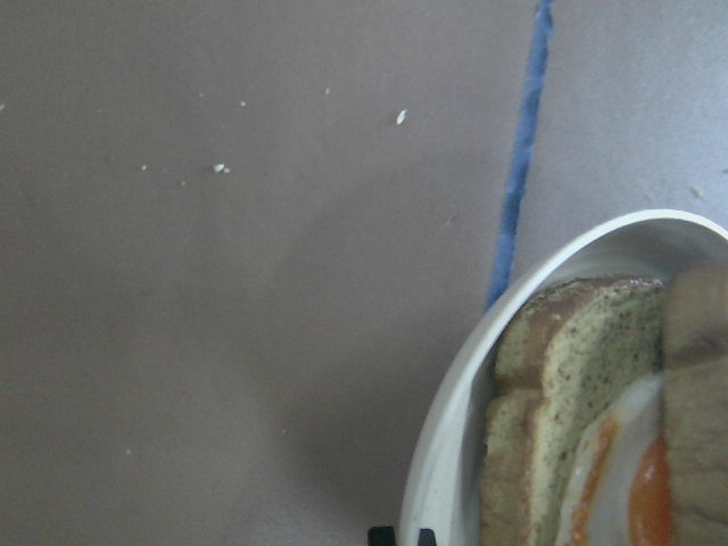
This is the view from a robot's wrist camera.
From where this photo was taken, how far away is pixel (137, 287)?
7 in
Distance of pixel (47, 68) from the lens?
7 in
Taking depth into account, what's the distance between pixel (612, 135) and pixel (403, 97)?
4 in
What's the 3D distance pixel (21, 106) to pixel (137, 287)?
3 in
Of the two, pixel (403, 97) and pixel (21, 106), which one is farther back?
pixel (403, 97)
